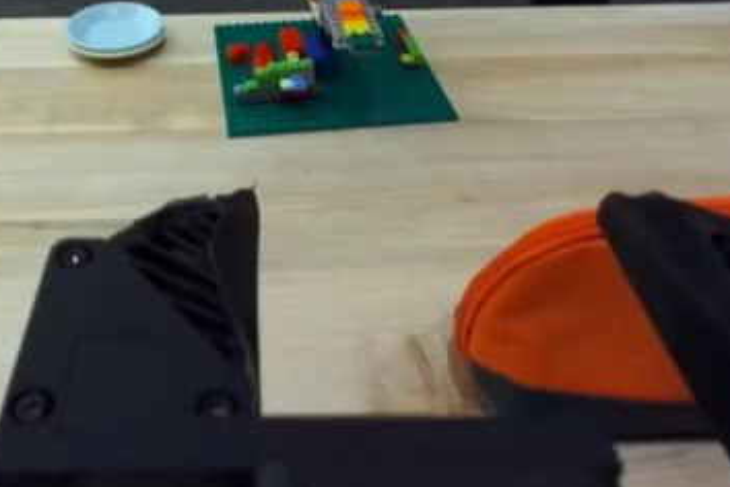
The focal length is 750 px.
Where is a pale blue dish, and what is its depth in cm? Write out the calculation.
Position in the image: (112, 27)
Edge pixels: (67, 27), (163, 27)
Span in the image = 163 - 67 = 96 px
Actual span ≈ 8.0 cm
Distance from the camera = focal length · actual span / span in the image = 750 · 8.0 / 96 = 62.5 cm
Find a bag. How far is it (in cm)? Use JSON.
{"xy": [557, 343], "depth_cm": 31.4}
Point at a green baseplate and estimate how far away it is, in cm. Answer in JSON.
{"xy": [378, 93], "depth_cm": 54.5}
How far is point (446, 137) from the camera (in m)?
0.51
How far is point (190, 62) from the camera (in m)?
0.59
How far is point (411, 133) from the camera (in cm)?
51.1
